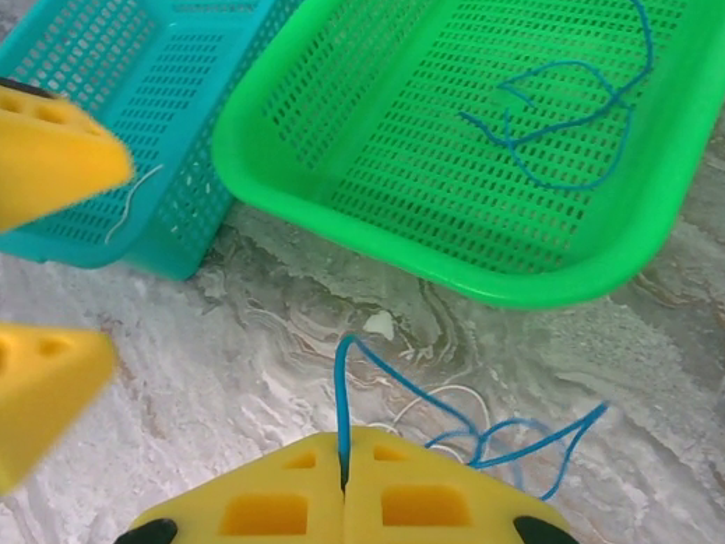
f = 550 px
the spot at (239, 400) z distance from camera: 35.8 cm
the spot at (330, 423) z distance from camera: 33.5 cm
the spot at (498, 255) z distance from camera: 35.3 cm
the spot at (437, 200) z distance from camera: 38.3 cm
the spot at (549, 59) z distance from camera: 41.3 cm
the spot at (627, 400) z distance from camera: 29.9 cm
